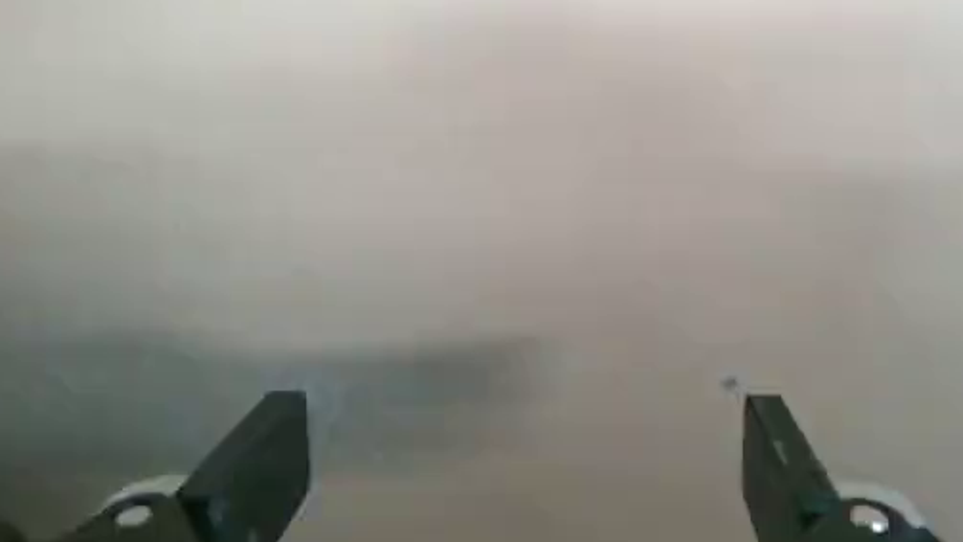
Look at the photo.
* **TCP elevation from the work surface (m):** 0.069
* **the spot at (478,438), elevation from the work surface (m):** 0.000
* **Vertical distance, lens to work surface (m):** 0.206
